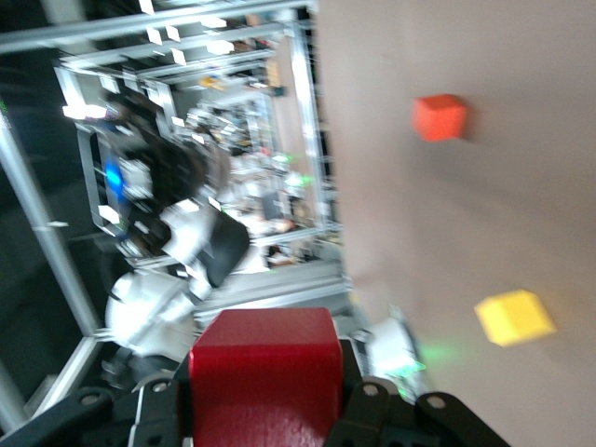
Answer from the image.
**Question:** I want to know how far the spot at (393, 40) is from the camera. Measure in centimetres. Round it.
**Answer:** 70 centimetres

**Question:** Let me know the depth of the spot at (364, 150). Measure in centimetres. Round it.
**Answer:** 104 centimetres

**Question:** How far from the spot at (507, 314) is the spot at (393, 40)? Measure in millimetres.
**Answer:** 544 millimetres

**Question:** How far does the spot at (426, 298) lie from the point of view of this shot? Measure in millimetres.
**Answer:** 799 millimetres

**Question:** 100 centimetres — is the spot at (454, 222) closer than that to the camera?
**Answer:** yes

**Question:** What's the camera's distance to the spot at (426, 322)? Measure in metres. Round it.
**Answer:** 0.83 metres

